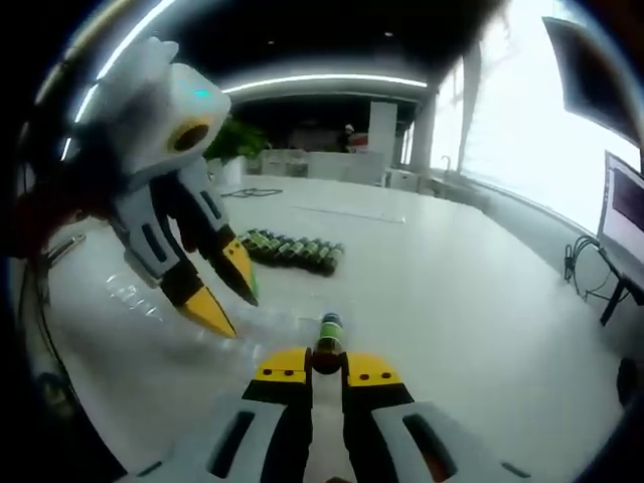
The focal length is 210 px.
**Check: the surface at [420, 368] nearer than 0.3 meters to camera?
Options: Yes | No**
Yes

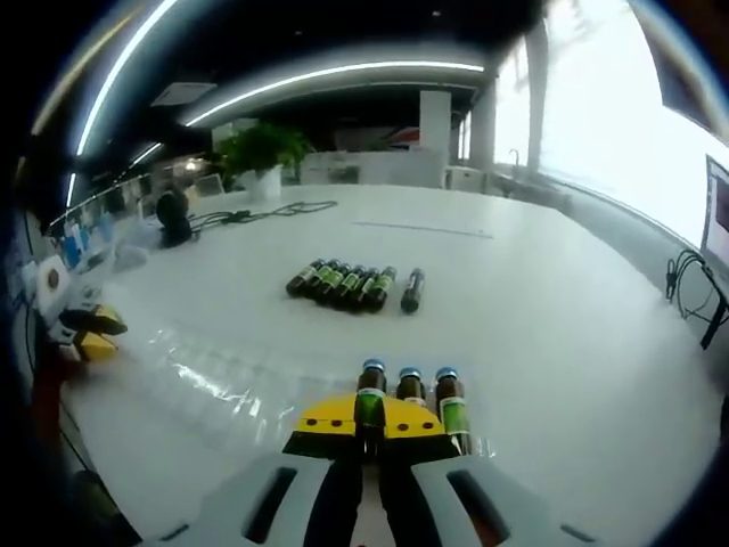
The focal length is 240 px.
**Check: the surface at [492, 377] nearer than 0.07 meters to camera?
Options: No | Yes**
No

